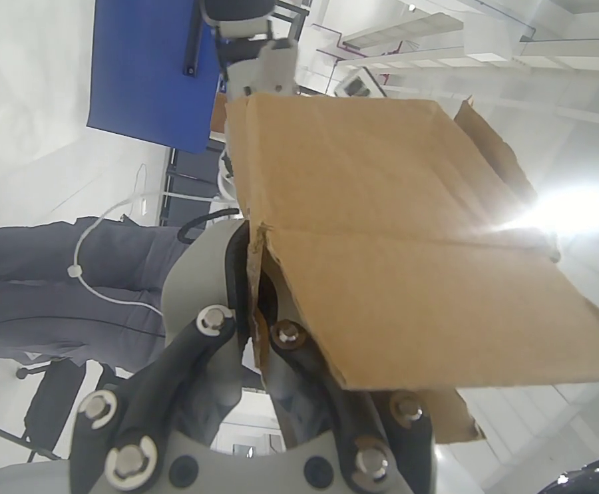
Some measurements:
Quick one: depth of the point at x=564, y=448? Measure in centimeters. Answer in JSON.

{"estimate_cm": 372.1}

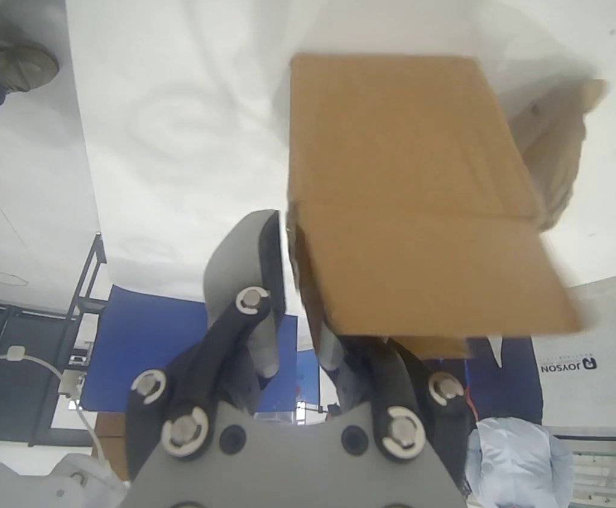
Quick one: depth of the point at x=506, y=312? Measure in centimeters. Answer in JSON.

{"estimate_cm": 8.1}

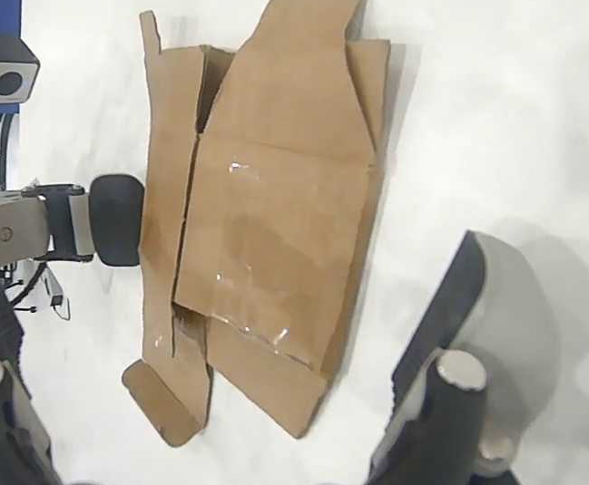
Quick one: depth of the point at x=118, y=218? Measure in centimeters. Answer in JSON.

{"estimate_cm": 25.3}

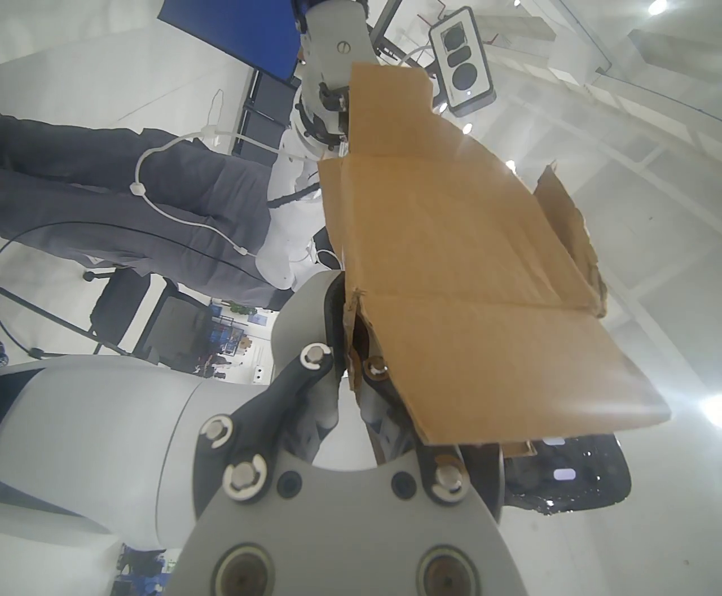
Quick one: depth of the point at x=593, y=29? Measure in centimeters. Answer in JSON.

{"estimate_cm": 337.3}

